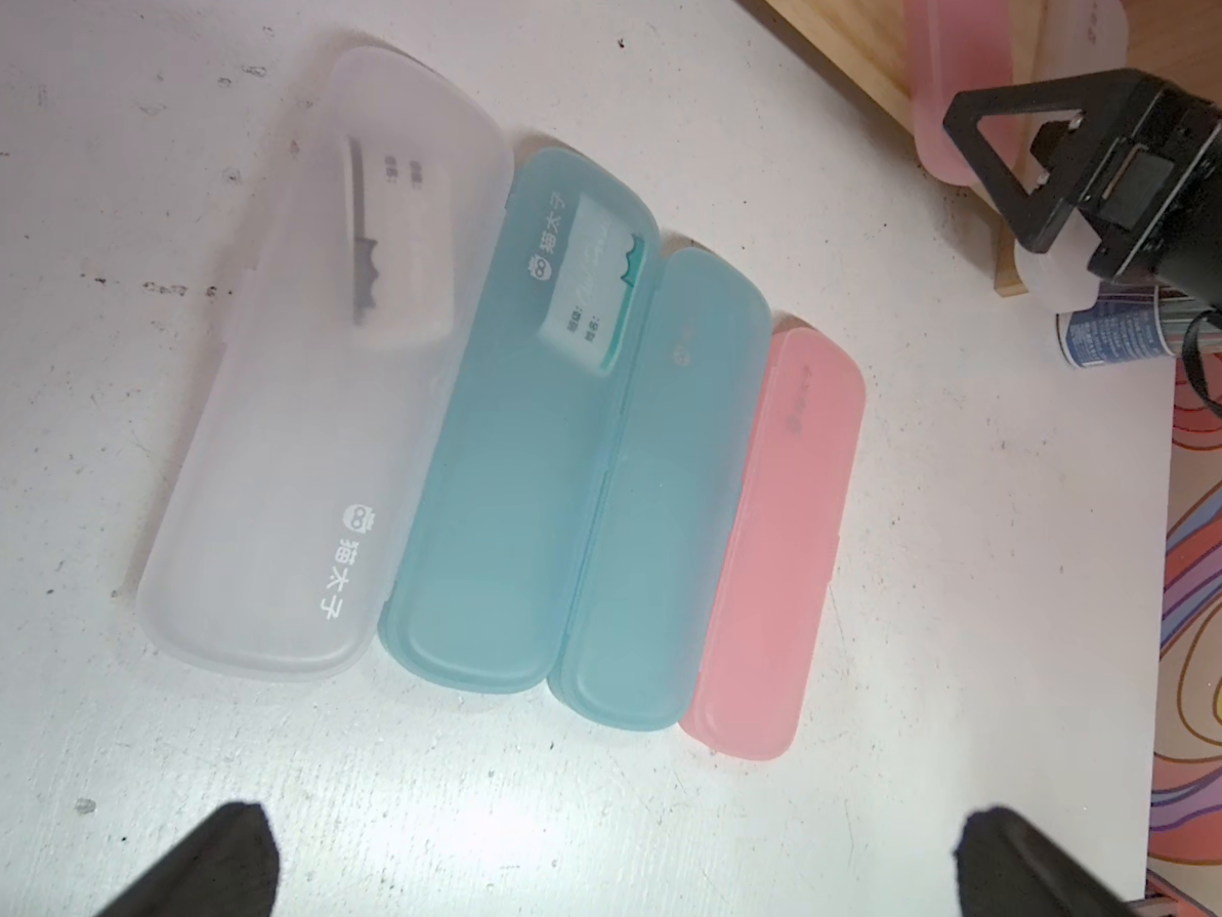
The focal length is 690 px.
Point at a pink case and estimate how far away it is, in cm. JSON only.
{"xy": [743, 717], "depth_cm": 34.9}
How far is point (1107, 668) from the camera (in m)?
0.61
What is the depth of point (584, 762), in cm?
31.6
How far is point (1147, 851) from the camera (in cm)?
69.6
